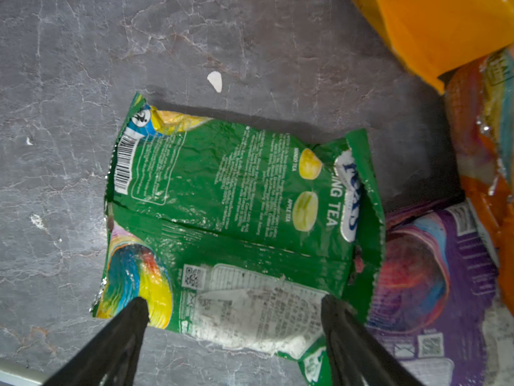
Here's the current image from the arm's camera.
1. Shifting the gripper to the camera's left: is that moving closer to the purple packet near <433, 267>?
no
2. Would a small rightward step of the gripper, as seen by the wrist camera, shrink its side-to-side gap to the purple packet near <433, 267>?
yes
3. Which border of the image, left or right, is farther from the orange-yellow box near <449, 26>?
left
